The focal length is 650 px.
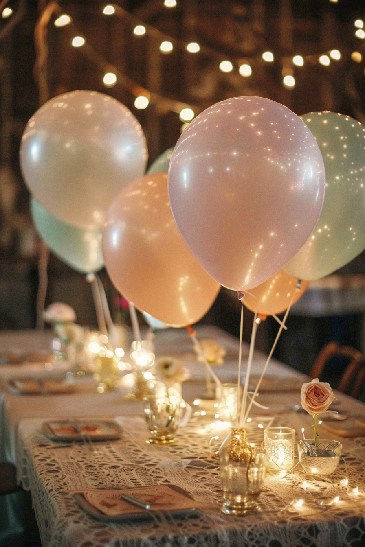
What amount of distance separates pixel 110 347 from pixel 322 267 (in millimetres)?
1528

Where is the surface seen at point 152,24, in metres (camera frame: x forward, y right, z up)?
(6.48, -0.29, 2.47)

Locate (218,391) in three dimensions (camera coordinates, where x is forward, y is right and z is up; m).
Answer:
(2.20, 0.12, -0.40)

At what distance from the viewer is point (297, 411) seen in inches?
82.7

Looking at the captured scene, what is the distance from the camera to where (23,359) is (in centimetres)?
310

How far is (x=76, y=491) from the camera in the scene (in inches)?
53.6

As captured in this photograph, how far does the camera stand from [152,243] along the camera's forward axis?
1.81m

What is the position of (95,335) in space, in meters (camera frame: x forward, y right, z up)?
(3.10, -0.41, -0.29)

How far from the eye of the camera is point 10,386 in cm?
243

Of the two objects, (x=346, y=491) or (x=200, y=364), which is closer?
(x=346, y=491)

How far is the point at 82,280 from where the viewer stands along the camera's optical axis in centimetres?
614

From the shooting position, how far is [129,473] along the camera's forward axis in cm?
151

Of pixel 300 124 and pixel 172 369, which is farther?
pixel 172 369

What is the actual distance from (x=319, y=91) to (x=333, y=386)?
10.5 feet

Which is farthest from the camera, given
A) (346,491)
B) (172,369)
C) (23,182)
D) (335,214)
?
(23,182)

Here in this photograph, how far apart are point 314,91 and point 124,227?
5.39 m

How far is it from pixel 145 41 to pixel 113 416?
513 cm

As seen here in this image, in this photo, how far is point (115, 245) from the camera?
1.88m

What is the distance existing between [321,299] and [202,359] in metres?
3.01

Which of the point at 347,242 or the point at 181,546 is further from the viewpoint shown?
the point at 347,242

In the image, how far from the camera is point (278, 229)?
56.6 inches

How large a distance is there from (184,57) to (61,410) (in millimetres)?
5074

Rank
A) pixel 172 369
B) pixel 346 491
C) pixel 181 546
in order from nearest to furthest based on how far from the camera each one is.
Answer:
1. pixel 181 546
2. pixel 346 491
3. pixel 172 369
